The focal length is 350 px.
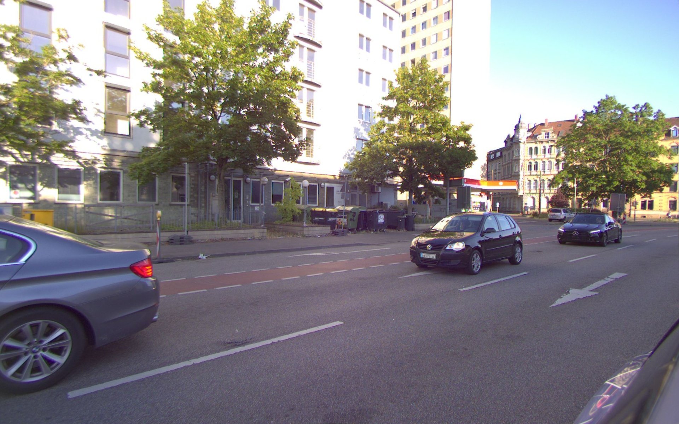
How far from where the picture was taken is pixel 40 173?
1518 centimetres

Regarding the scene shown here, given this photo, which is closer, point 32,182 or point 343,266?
point 343,266

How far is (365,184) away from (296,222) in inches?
473

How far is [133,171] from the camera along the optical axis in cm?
1558

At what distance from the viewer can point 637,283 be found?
711cm

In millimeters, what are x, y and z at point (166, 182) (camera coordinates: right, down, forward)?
(-8970, -1283, 18675)

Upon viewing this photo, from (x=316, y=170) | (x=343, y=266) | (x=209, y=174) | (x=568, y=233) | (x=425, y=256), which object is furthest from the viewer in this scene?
(x=316, y=170)

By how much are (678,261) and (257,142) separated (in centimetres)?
1456

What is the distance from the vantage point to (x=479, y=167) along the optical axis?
61336 millimetres

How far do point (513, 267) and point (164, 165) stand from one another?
14152 mm

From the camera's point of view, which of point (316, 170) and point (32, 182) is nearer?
point (32, 182)

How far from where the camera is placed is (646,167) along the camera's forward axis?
147 feet

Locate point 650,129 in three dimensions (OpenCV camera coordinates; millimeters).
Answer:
(38796, -9345, 43128)

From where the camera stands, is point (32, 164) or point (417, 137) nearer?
point (32, 164)

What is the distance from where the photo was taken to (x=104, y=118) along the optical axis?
19.7 metres

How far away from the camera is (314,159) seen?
2488cm

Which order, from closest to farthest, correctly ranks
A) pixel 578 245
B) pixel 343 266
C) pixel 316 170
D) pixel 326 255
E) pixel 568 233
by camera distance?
pixel 343 266 < pixel 326 255 < pixel 578 245 < pixel 568 233 < pixel 316 170

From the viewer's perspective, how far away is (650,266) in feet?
30.7

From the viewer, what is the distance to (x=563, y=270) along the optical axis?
854cm

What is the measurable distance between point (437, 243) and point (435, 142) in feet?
47.5

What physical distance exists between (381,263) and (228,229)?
26.0 feet

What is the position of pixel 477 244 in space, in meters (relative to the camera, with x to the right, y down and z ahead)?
(3.34, 0.82, 8.21)

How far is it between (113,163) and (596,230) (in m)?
22.4
